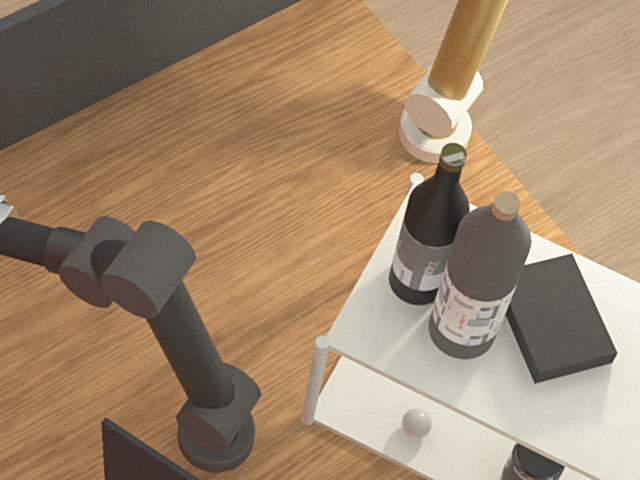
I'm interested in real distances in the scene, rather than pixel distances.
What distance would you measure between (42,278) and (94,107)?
0.31 m

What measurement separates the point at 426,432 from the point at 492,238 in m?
0.47

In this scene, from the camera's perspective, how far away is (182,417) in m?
2.16

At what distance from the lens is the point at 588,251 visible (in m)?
3.20

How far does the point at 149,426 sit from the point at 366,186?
0.51 meters

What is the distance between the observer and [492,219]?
187.5cm

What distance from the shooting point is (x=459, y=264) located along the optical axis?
1.94 metres

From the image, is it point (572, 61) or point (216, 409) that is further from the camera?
point (572, 61)

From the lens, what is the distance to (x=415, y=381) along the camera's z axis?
6.831ft

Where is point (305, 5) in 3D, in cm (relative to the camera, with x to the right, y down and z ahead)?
(-2.4, -38.1, 267.5)

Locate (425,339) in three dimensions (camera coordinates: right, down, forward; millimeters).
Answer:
(135, 128, 2114)

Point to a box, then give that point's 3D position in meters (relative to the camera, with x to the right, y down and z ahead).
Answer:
(558, 321), at (0.305, 0.104, 2.110)

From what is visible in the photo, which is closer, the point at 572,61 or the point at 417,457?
the point at 417,457

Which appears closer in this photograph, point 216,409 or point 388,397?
point 216,409

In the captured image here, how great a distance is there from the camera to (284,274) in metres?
2.42

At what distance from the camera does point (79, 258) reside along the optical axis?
2.07 meters

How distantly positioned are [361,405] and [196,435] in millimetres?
256

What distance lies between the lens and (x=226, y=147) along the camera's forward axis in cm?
252.1
